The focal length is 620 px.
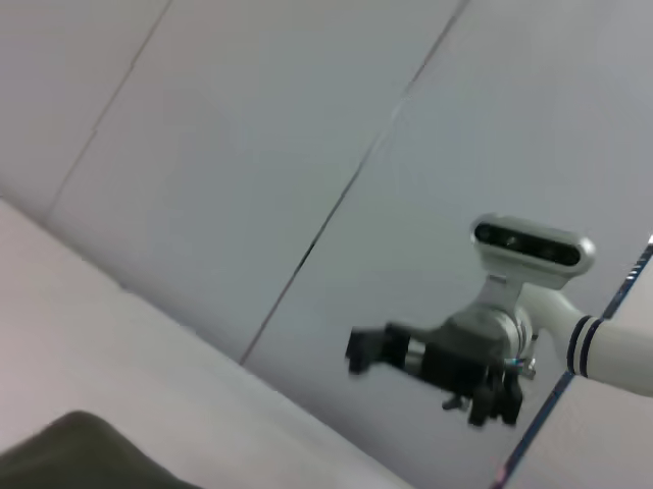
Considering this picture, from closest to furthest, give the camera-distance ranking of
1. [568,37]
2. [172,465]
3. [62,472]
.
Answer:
[62,472], [172,465], [568,37]

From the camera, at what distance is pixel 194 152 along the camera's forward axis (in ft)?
2.954

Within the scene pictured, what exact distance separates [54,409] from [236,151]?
1.573ft

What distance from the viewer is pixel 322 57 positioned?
2.859ft

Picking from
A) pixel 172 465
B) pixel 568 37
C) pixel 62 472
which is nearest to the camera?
pixel 62 472

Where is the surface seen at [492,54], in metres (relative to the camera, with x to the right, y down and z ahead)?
(0.231, -0.260, 0.838)

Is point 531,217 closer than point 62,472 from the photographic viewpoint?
No

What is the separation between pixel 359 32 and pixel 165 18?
282 mm

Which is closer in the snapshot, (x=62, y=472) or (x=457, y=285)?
(x=62, y=472)

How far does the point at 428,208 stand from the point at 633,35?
34.3 centimetres

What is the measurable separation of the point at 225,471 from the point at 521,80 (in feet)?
2.013

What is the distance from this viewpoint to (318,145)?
0.873 metres

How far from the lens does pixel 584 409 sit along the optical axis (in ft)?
2.999

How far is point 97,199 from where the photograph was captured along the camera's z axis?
0.923m

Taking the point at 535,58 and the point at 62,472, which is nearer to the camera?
the point at 62,472

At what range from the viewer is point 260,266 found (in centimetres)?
88.5

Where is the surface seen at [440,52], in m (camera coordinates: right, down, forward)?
(0.163, -0.266, 0.848)

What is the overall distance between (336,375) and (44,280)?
39.6 cm

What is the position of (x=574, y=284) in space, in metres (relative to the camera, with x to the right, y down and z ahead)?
(0.335, 0.048, 0.823)

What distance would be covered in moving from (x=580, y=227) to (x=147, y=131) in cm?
61.6

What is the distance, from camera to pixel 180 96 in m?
0.903

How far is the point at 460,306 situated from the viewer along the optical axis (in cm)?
84.2

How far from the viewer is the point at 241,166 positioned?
89.0cm
